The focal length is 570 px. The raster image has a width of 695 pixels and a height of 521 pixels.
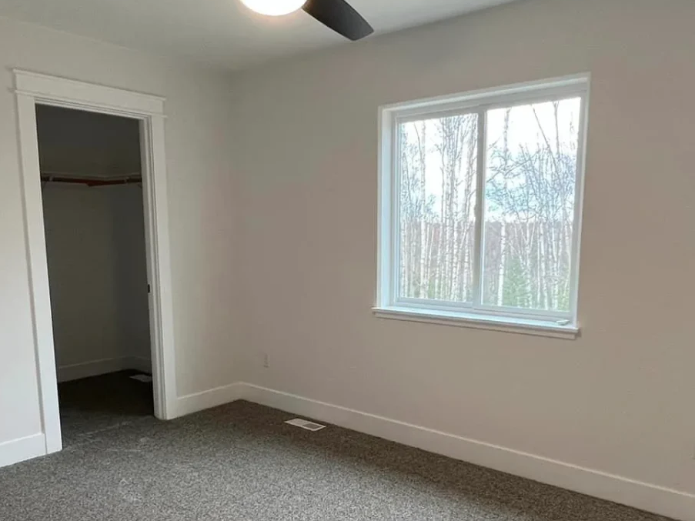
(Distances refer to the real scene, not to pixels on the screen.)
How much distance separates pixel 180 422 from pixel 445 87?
285 cm

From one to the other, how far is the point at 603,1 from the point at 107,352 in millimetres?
5002

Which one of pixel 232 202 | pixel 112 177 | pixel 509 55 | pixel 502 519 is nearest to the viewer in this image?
pixel 502 519

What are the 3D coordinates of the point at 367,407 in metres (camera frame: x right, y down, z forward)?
(0.14, 1.03, 3.82)

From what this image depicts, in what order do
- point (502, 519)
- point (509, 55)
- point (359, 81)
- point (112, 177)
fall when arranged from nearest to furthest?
point (502, 519) < point (509, 55) < point (359, 81) < point (112, 177)

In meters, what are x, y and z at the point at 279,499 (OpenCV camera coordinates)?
(-0.35, 1.24, 2.82)

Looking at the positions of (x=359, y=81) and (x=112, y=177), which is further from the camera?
(x=112, y=177)

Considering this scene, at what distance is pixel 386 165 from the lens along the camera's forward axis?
371cm

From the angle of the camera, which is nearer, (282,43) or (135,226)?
(282,43)

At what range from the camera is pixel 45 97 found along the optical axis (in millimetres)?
3489

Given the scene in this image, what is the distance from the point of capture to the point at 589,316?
113 inches

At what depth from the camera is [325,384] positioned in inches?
160

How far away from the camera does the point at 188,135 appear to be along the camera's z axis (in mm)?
4247

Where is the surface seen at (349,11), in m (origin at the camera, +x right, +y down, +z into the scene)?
(0.01, -0.90, 2.23)

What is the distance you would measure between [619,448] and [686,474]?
303mm

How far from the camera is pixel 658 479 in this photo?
265 centimetres

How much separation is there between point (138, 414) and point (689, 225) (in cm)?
374

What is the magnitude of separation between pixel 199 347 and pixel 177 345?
0.20 meters

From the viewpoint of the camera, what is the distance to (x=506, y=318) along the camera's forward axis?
10.6 ft

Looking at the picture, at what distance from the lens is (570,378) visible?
2920mm

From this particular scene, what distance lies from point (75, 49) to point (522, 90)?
2.63 meters

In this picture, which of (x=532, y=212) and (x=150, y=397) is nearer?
(x=532, y=212)

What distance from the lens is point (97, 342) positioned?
18.2 feet
